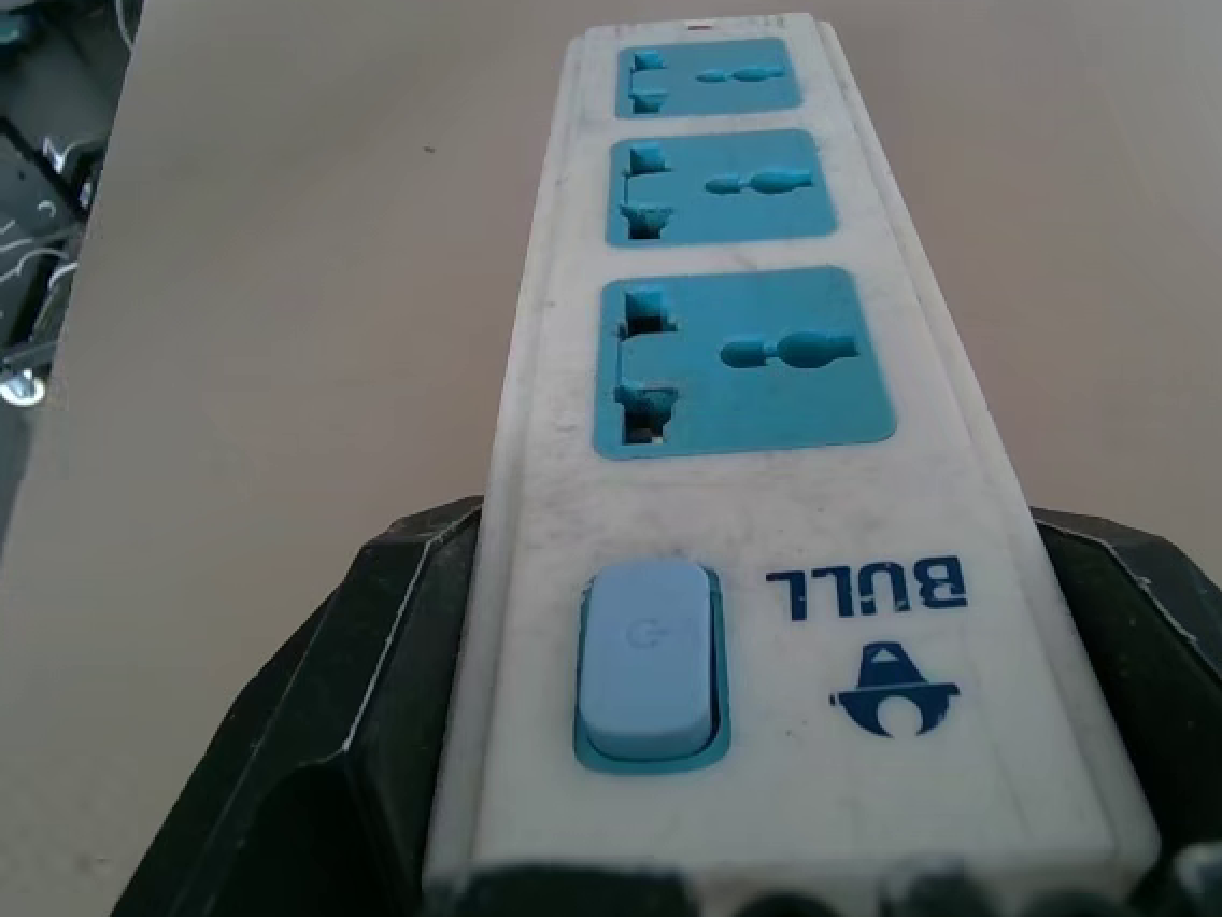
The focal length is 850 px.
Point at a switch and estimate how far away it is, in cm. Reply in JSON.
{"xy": [648, 709], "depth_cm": 6.7}
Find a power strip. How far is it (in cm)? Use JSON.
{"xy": [771, 659], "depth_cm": 7.2}
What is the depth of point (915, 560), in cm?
7.8
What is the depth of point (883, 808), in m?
0.064
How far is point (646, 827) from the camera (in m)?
0.064
